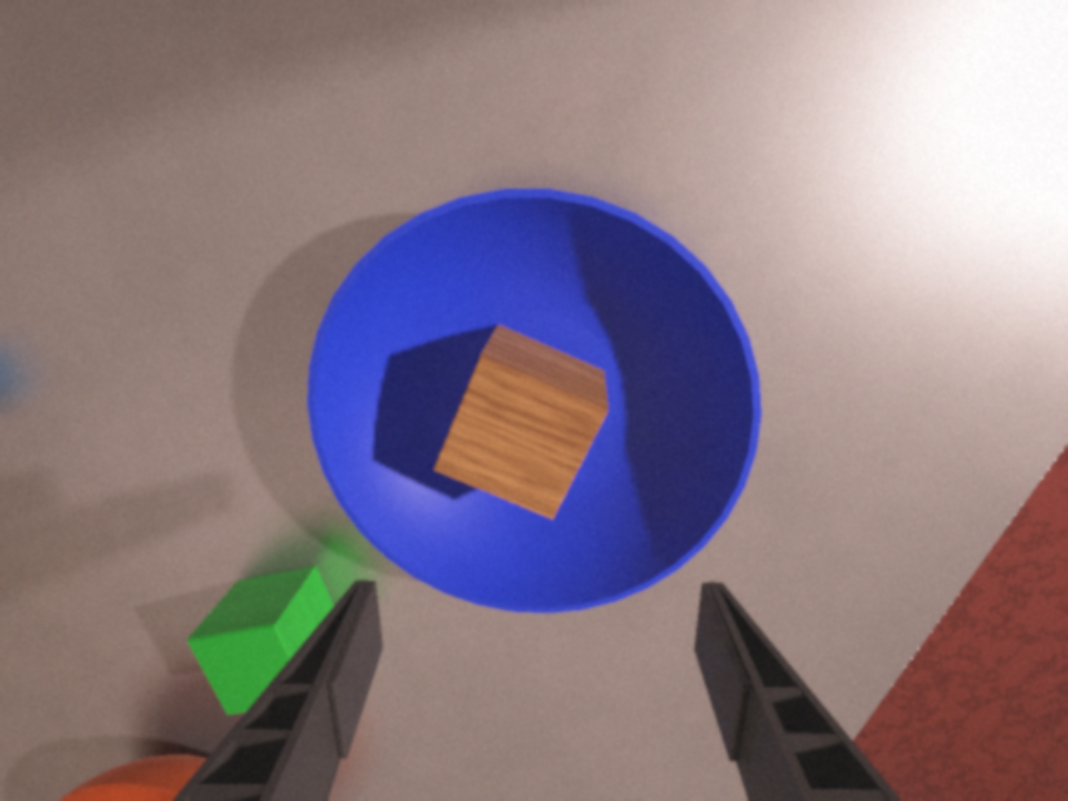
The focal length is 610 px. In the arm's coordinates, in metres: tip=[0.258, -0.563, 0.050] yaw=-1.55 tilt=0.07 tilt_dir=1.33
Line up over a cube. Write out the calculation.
Cube: at (524, 423)
Where the gripper would land: (557, 429)
Offset right in the image ≈ -0.012 m
Offset up in the image ≈ 0.002 m
Image right, in the arm's axes = (cos(yaw), sin(yaw)) = (cos(-1.55), sin(-1.55)) = (0.021, -1.000)
Image up, in the arm's axes = (-sin(yaw), cos(yaw)) = (1.000, 0.021)
Move = offset right × image right + offset up × image up = -0.012 × (0.021, -1.000) + 0.002 × (1.000, 0.021) = (0.002, 0.012) m
Goal = tip + move = (0.258, -0.563) + (0.002, 0.012) = (0.260, -0.551) m
Length of the move = √(0.002² + 0.012²) = 0.012 m
Lined up to begin with (within 0.02 m)? 0.012 < 0.02, so yes
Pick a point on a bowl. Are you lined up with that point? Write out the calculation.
Bowl: at (576, 307)
Where the gripper would land: (557, 429)
Offset right in the image ≈ 0.006 m
Offset up in the image ≈ 0.036 m
Image right, in the arm's axes = (cos(yaw), sin(yaw)) = (cos(-1.55), sin(-1.55)) = (0.021, -1.000)
Image up, in the arm's axes = (-sin(yaw), cos(yaw)) = (1.000, 0.021)
Move = offset right × image right + offset up × image up = 0.006 × (0.021, -1.000) + 0.036 × (1.000, 0.021) = (0.036, -0.005) m
Goal = tip + move = (0.258, -0.563) + (0.036, -0.005) = (0.294, -0.568) m
Length of the move = √(0.036² + (-0.005)²) = 0.036 m
Lined up (within 0.02 m)? 0.036 ≥ 0.02, so no
